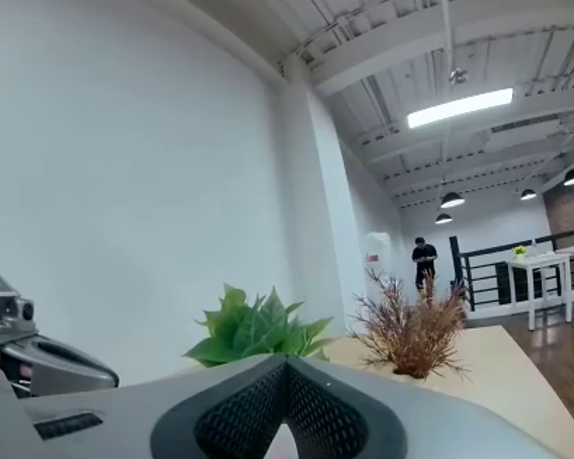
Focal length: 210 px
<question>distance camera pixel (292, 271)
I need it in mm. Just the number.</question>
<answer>1234</answer>
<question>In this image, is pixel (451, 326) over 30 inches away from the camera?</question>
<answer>No</answer>
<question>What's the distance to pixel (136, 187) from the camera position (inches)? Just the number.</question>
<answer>25.6</answer>
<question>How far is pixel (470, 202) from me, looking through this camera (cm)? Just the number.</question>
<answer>339.0</answer>
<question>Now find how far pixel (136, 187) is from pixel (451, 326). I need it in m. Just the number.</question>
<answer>0.932</answer>
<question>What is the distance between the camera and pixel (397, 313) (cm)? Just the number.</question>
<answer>31.8</answer>
